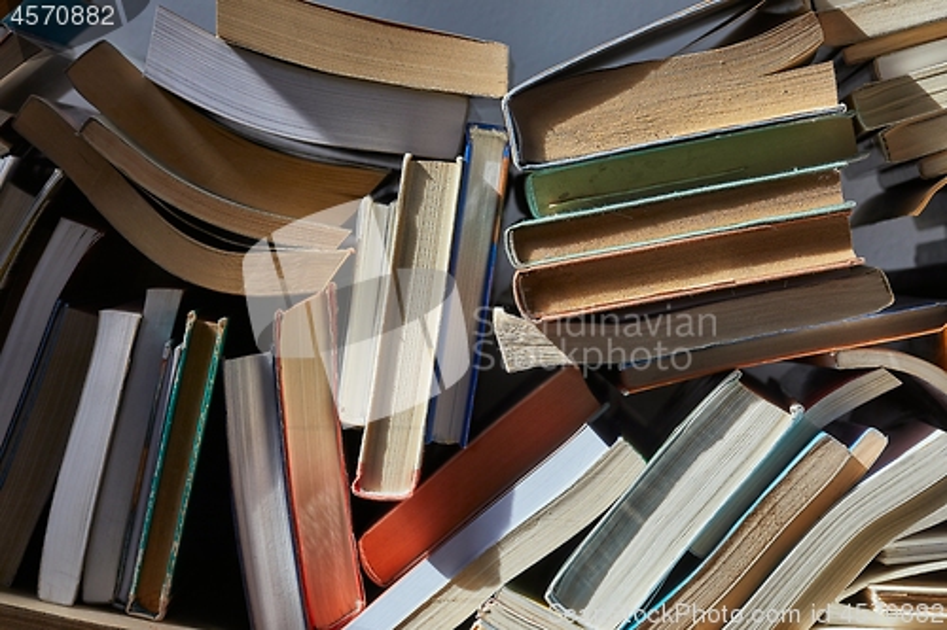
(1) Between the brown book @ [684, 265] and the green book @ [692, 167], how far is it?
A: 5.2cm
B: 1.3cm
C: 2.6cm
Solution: A
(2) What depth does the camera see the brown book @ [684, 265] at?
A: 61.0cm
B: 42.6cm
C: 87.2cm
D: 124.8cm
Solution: A
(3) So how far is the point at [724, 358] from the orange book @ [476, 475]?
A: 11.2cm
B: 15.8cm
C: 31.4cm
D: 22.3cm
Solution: B
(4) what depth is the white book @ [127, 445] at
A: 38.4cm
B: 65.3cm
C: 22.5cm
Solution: B
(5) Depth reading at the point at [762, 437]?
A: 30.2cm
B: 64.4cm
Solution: B
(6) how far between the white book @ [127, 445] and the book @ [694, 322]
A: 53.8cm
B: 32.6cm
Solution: B
